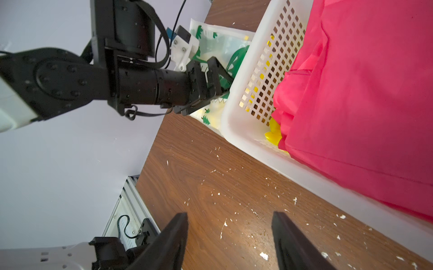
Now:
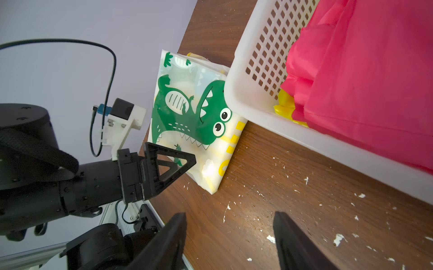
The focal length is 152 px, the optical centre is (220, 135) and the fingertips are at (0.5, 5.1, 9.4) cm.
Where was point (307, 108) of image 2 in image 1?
[287, 142]
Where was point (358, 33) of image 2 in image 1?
[329, 81]
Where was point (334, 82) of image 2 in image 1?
[309, 122]
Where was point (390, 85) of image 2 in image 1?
[351, 128]
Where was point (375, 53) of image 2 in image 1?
[340, 100]
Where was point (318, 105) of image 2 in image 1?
[296, 141]
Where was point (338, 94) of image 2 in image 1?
[312, 132]
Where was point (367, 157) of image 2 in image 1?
[331, 189]
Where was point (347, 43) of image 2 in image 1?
[320, 89]
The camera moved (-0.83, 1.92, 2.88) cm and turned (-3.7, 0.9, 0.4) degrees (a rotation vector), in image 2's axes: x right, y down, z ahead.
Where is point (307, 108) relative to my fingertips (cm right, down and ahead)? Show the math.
In image 1: (287, 142)
Lens distortion: small, but non-square pixels can throw off triangulation
Depth by eye ~ 14.2 cm
Right of the camera = (x - centre x) * depth / focal length = (307 - 220) * 14.2 / 152 = 8.1 cm
Down from the camera = (y - centre y) * depth / focal length = (108 - 135) * 14.2 / 152 = -2.5 cm
From the fingertips = (right, down, depth) - fingertips = (8.1, -2.5, 14.2) - (0.5, 5.1, 9.4) = (7.6, -7.6, 4.8) cm
Is that point where the fingertips would close? no
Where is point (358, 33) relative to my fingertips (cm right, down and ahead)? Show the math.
In image 1: (329, 81)
Lens distortion: small
Without the rotation = (329, 81) rotated by (3.7, -0.9, -0.4) degrees = (328, 70)
Disparity in y = 70 - 33 = 37 px
Pixels from centre = 70 - 135 = -65 px
Depth = (focal length * move down - pixels from centre * move ahead) / disparity = (152 * 1.92 - (-65) * 2.88) / 37 = (291.84 - (-187.2)) / 37 = 479.04 / 37 = 12.9 cm
Right of the camera ~ 11.8 cm
Down from the camera ~ -8.2 cm
From the fingertips = (right, down, depth) - fingertips = (11.8, -8.2, 12.9) - (0.5, 5.1, 9.4) = (11.3, -13.3, 3.5) cm
Is that point where the fingertips would close? no
